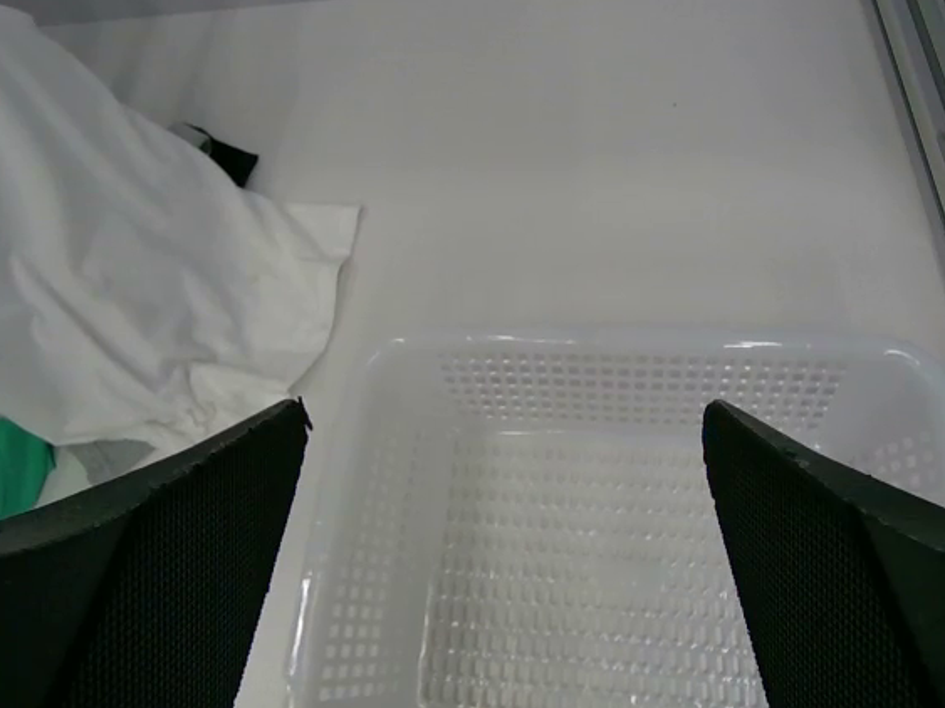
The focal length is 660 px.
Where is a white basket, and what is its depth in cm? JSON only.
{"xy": [517, 549], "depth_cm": 44.7}
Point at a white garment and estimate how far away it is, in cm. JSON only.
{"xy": [158, 301], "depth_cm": 52.0}
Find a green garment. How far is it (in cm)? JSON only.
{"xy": [14, 457], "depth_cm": 50.1}
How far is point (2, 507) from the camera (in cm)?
49.3
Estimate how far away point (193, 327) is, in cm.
54.4
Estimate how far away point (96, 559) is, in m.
0.076
